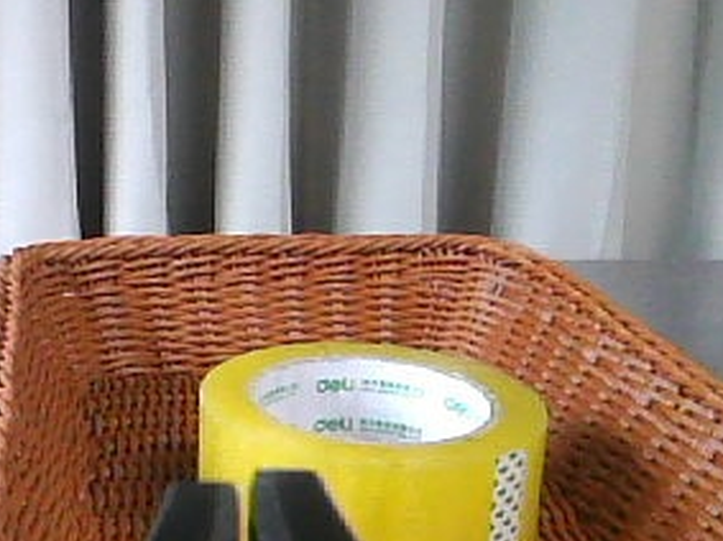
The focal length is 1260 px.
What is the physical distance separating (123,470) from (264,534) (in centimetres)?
35.0

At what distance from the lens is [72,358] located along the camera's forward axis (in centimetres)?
50.8

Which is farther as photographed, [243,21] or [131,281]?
[243,21]

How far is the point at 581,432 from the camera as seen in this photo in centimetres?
45.2

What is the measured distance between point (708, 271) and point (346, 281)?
311 mm

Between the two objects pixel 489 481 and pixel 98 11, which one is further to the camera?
pixel 98 11

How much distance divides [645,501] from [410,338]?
0.170 meters

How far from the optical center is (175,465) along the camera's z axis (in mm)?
443

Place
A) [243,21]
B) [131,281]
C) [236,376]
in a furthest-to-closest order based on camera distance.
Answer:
[243,21], [131,281], [236,376]

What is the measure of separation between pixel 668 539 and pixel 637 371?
0.069 m

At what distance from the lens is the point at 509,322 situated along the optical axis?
1.753 feet

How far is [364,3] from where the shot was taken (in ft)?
2.364

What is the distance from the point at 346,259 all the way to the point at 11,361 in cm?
19.0

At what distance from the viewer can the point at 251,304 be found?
1.768 feet

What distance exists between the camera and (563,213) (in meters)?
0.775

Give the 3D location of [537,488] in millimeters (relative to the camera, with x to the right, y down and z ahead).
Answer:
(52, 65, 380)

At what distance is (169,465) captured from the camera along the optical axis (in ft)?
1.453

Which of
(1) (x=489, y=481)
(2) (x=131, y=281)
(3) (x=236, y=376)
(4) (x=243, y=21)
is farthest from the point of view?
(4) (x=243, y=21)

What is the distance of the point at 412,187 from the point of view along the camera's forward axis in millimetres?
748

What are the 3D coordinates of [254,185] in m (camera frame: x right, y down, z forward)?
(-0.063, -0.050, 0.736)

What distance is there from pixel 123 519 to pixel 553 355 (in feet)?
0.595

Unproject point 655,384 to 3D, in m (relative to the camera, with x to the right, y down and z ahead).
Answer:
(0.097, 0.038, 0.429)
